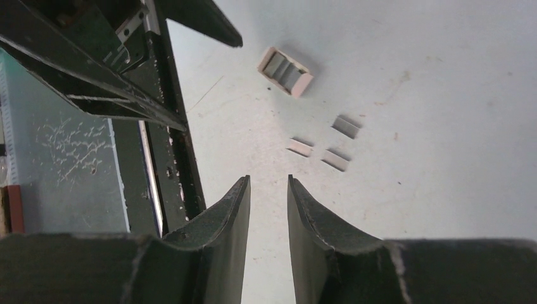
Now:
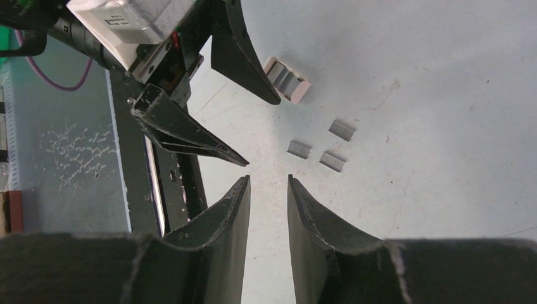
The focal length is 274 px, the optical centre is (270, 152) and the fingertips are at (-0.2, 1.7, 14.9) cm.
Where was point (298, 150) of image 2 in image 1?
[299, 147]
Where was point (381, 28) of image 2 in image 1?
[391, 14]
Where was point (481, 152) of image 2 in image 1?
[499, 151]
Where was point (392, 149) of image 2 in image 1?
[401, 148]
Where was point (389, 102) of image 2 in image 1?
[398, 96]
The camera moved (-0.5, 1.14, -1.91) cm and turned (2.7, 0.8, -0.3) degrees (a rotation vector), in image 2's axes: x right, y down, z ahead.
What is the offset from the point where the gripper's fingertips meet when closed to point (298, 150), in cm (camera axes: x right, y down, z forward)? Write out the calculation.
In image 1: (299, 147)
Lens distortion: small
Corrected for the turn = (299, 147) rotated by (-2.7, -0.8, 0.3) degrees = (295, 160)
Shift in y = 160 − 150 = 10 px
Pixels from centre = 160 − 152 = 8 px
Depth = (focal length × move down − pixels from centre × move ahead) / shift = (274 × 1.14 − 8 × (-1.91)) / 10 = (312.36 − (-15.28)) / 10 = 327.64 / 10 = 32.8 cm
Right of the camera = (x − centre x) × depth / focal length = (298 − 270) × 32.8 / 274 = 3.4 cm
Down from the camera = (y − centre y) × depth / focal length = (150 − 152) × 32.8 / 274 = -0.2 cm
From the fingertips = (right, down, depth) − fingertips = (3.4, -0.2, 32.8) − (-0.2, 1.7, 14.9) = (3.6, -1.9, 17.9) cm
Between the fingers? no
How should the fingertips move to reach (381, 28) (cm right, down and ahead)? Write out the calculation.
In image 1: (391, 14)
Lens distortion: small
Corrected for the turn = (391, 14) rotated by (-2.7, -0.8, 0.3) degrees = (385, 31)
Shift in x = 385 − 381 = 4 px, too small to triangulate
Estimated depth ≈ 28.8 cm
Right of the camera = (x − centre x) × depth / focal length = (381 − 270) × 28.8 / 274 = 11.7 cm
Down from the camera = (y − centre y) × depth / focal length = (28 − 152) × 28.8 / 274 = -13.0 cm
From the fingertips = (right, down, depth) − fingertips = (11.7, -13.0, 28.8) − (-0.2, 1.7, 14.9) = (11.9, -14.7, 13.9) cm
Between the fingers? no
